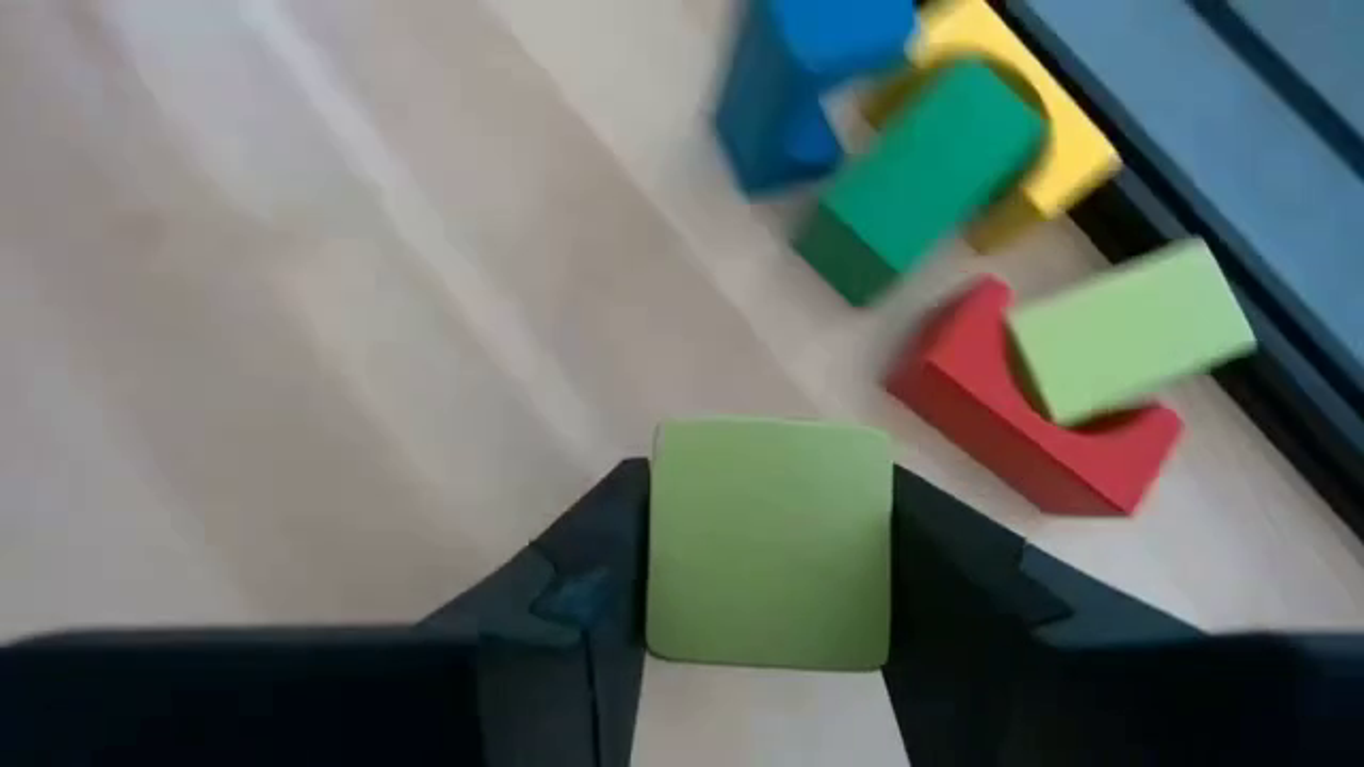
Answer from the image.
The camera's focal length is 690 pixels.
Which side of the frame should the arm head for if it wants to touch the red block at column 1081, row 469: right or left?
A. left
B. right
B
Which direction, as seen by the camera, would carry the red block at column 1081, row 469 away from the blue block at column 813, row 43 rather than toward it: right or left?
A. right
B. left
A
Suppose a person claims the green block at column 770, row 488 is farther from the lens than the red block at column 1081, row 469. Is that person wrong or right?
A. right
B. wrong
B
